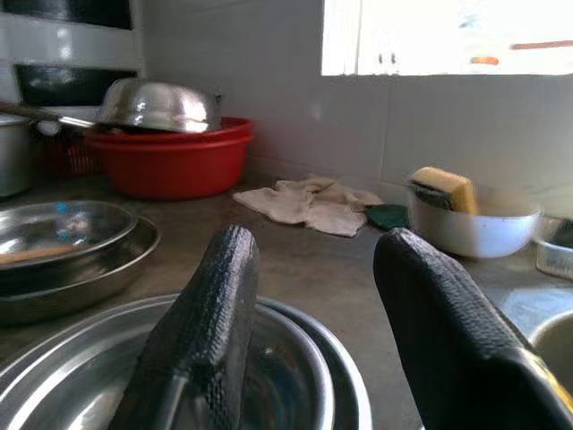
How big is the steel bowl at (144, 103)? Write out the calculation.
Physical size ~ 18.4 cm
Edges: (104, 100), (219, 110)
Apparent size = sqrt((219 - 104)**2 + (110 - 100)**2) = 115 px
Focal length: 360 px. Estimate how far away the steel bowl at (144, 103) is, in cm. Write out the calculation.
Distance = focal length * physical size / apparent size = 360 * 18.4 / 115 = 57.6 cm
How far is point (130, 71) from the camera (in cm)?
95.5
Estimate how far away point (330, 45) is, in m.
0.625
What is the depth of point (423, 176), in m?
0.405
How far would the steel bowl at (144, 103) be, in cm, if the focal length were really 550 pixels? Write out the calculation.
Distance = focal length * physical size / apparent size = 550 * 18.4 / 115 = 88.0 cm
